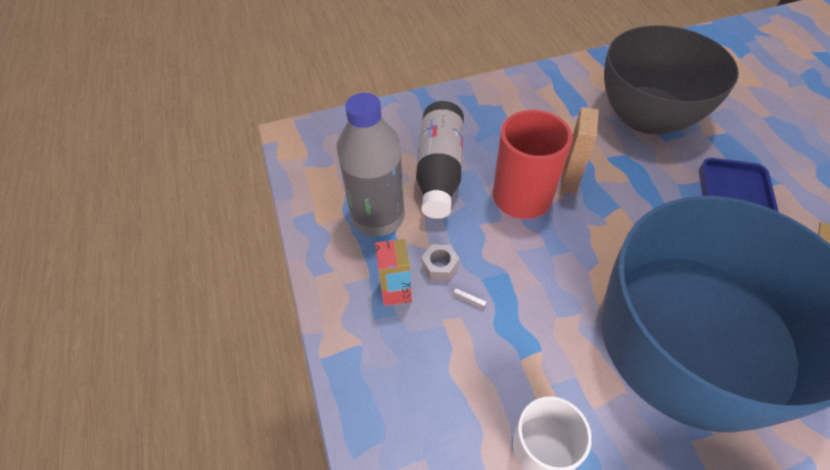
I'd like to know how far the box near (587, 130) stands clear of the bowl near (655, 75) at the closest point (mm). Roughly 68 mm.
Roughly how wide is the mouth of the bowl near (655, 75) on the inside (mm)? Roughly 137 mm.
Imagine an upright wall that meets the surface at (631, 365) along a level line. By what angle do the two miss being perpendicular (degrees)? Roughly 83°.
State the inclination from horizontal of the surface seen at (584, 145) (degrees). Roughly 90°.
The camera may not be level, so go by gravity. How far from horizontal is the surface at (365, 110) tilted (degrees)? Roughly 1°.
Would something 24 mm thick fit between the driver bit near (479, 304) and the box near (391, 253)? Yes.
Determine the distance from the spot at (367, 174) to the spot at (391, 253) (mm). Roughly 75 mm.
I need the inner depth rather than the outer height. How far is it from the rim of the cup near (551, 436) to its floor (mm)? Roughly 42 mm.
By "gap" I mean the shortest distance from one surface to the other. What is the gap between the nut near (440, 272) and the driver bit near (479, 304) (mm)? Roughly 12 mm.
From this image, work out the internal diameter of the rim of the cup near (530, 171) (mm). Roughly 60 mm.
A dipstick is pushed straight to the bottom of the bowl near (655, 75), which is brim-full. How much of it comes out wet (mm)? Roughly 69 mm.
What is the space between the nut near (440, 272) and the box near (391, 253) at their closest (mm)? Roughly 18 mm.
